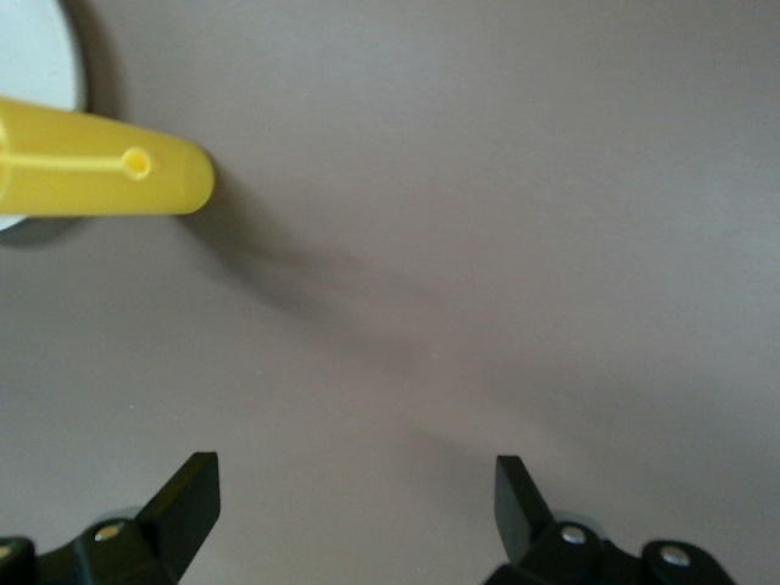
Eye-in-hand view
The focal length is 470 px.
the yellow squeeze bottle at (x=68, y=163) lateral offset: 13 cm left
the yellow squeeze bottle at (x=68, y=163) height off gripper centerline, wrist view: 11 cm up
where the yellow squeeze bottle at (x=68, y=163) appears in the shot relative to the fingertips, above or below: above
